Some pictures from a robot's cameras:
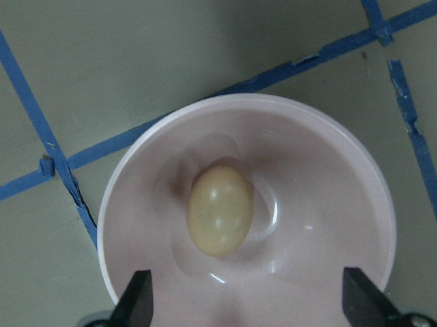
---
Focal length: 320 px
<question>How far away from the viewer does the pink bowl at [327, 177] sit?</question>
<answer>19.9 cm</answer>
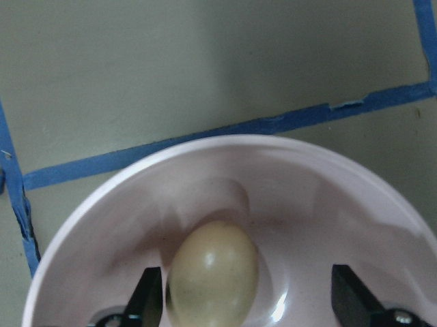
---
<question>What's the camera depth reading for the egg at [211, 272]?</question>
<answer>13.9 cm</answer>
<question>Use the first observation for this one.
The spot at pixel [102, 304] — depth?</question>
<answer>23.9 cm</answer>
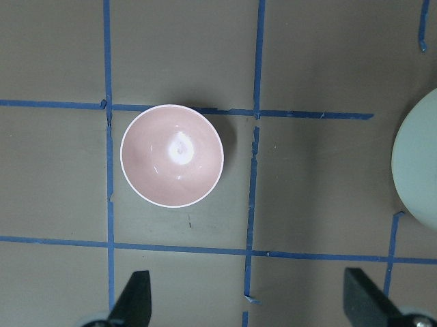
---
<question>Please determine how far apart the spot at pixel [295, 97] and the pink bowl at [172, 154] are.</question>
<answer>21.8 cm</answer>
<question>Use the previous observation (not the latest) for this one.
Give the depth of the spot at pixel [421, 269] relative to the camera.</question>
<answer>14.4 cm</answer>
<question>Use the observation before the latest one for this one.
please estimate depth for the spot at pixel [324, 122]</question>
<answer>17.2 cm</answer>
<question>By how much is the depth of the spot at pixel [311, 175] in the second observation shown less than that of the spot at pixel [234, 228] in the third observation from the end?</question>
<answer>4.4 cm</answer>
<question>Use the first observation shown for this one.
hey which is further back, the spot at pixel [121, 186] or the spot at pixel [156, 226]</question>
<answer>The spot at pixel [156, 226]</answer>
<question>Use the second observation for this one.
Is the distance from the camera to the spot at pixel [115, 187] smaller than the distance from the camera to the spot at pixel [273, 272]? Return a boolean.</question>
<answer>True</answer>
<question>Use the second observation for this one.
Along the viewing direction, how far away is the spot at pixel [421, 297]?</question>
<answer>14.0 cm</answer>
